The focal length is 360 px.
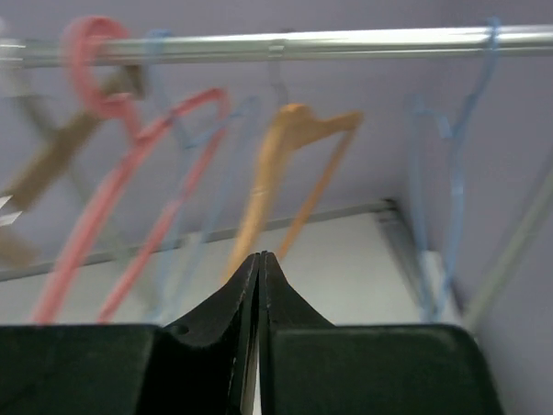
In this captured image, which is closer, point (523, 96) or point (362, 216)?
point (523, 96)

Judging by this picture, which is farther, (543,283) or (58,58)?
(543,283)

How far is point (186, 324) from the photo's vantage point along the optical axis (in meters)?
0.08

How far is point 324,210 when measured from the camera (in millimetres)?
827

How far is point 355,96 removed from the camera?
63.5 centimetres

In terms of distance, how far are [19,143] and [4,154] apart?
0.04 metres

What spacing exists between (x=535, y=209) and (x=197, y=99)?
0.41 m

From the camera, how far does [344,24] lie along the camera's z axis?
541mm

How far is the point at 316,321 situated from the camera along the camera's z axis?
81 millimetres

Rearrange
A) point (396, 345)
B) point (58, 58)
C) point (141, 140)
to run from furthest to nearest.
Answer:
point (141, 140)
point (58, 58)
point (396, 345)

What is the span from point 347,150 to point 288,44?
0.48m

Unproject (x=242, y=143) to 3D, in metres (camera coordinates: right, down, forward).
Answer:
(-0.060, -0.115, 0.656)

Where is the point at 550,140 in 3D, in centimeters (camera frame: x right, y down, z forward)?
(30.5, -7.4, 40.2)

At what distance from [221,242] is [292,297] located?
2.287ft

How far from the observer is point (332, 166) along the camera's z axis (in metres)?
0.47

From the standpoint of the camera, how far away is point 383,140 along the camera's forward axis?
718 mm

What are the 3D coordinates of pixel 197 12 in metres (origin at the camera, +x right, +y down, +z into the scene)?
(-0.107, -0.266, 0.495)

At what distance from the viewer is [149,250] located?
39.2 cm

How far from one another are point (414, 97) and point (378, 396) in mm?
703

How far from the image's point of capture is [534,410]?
0.50 metres

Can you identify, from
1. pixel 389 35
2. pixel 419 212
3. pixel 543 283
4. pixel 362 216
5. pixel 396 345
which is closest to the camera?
pixel 396 345

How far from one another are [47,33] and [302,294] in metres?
0.57
